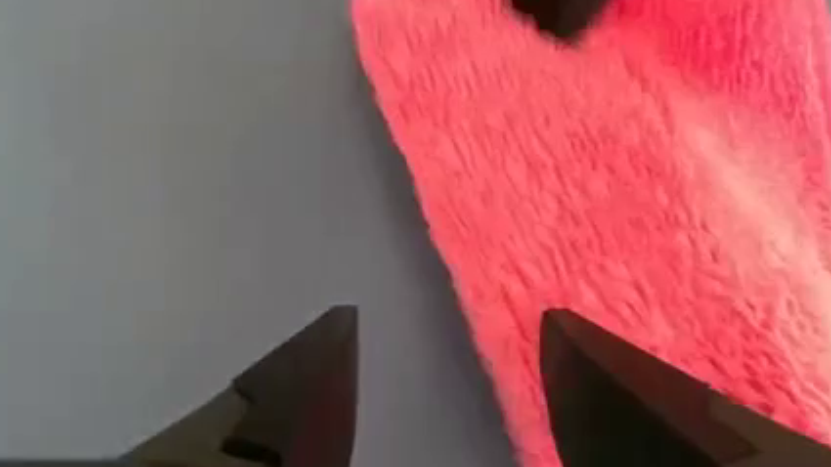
Q1. What left-right and up-down translation of the end effector aligns it with the bright pink terry towel at (632, 159), leaving depth alone (centimeters)?
A1. 4.5 centimeters to the right, then 2.0 centimeters up

Q2. How far forward must the end effector still travel before its fingertips come level with the bright pink terry towel at (632, 159) (centimeters)?
A2. 4.3 centimeters

